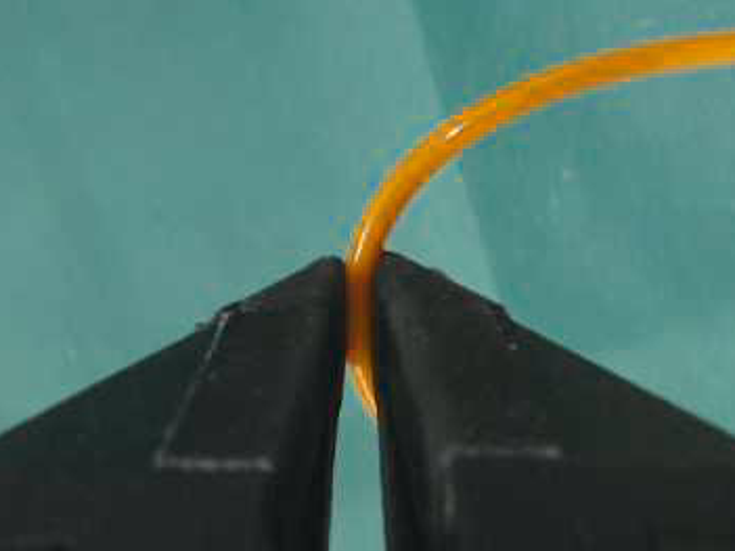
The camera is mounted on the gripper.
[INFO] the spot at (375, 13) z-depth: 28.7 cm
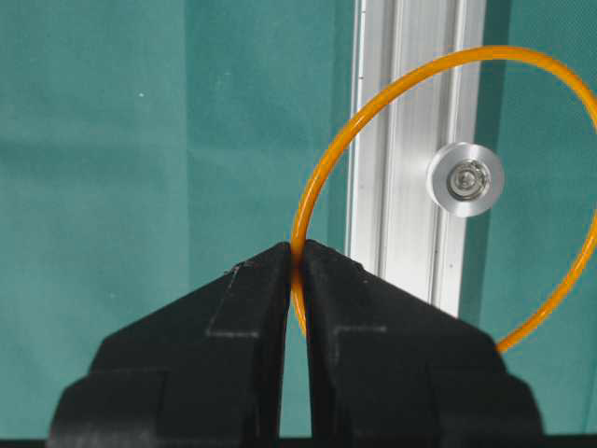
[INFO] the spot at (546, 252) z-depth: 34.9 cm
